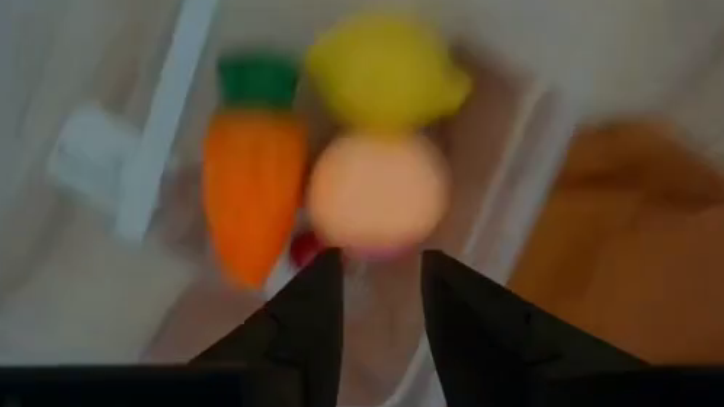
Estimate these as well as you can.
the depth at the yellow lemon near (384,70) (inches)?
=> 6.6
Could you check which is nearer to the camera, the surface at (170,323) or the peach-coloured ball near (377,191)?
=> peach-coloured ball near (377,191)
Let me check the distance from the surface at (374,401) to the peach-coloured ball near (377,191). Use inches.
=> 3.3
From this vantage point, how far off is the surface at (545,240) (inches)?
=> 9.3
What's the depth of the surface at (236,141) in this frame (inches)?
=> 6.5
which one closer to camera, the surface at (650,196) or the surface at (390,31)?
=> surface at (390,31)
